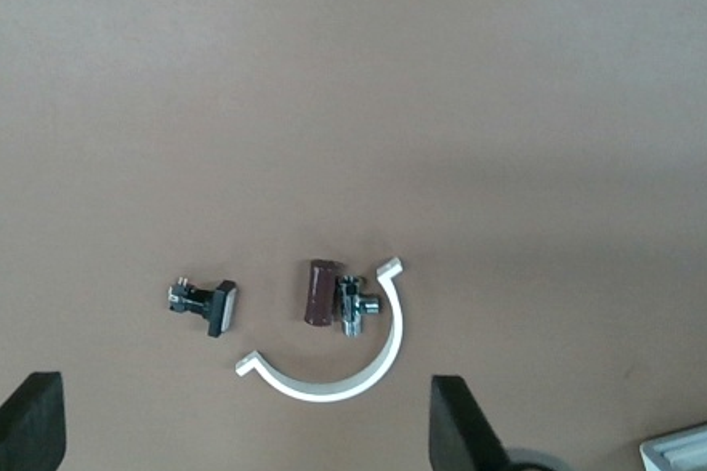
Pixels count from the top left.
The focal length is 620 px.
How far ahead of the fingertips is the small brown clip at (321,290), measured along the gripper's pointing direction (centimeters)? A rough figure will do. Approx. 44 centimeters.
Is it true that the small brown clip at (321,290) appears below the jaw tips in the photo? No.
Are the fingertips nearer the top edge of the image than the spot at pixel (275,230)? No.
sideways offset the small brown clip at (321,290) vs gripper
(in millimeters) 44 millimeters to the right.
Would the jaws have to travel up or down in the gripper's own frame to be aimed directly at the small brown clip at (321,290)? Down.
